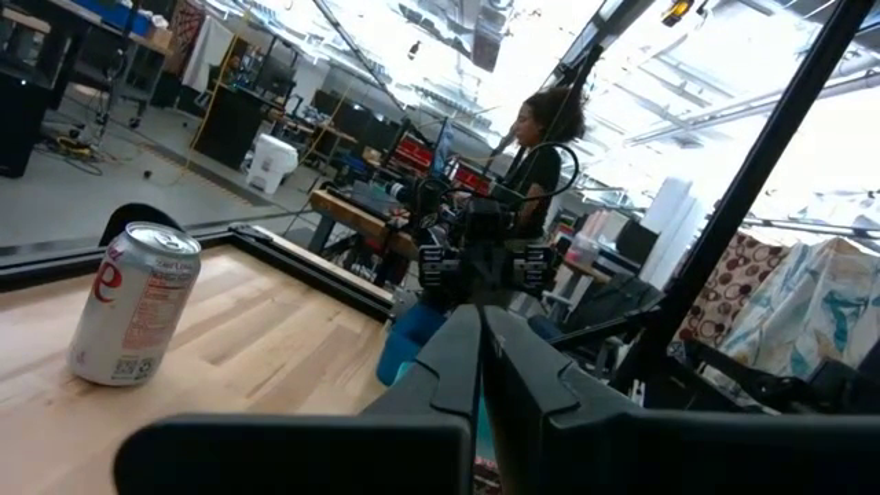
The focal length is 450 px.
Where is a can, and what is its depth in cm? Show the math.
Location: (147, 272)
Opposite edges: (101, 382), (167, 227)
Size in the image = √((167 - 101)² + (382 - 227)²) = 168 px
True size ≈ 13.0 cm
Depth = focal length × true size / size in the image = 450 × 13.0 / 168 = 34.8 cm
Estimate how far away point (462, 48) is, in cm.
508.2
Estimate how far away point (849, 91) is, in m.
2.986
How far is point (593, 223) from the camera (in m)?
4.534
